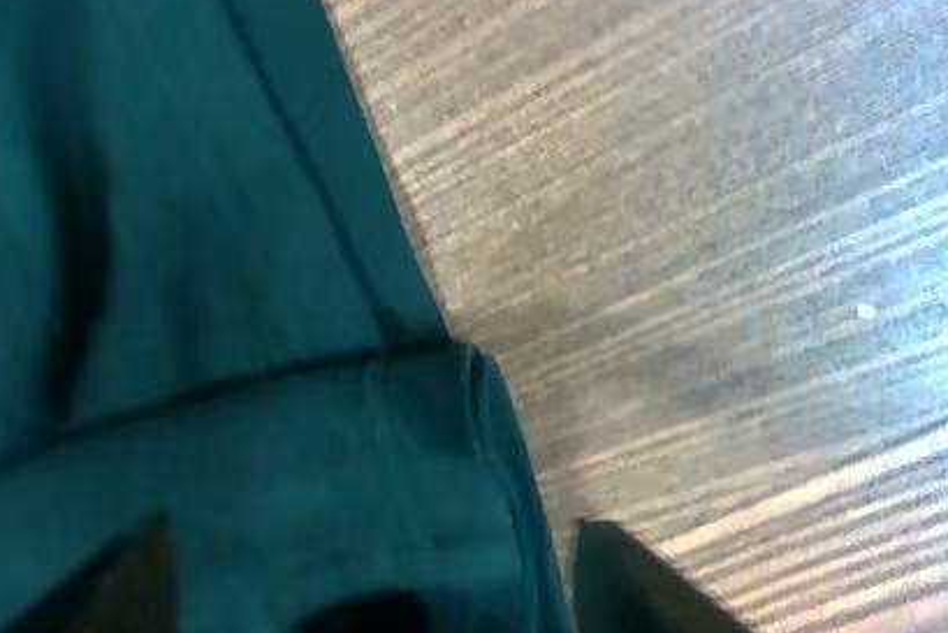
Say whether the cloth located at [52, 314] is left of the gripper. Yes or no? Yes
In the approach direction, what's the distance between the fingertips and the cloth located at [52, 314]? 7.0 centimetres
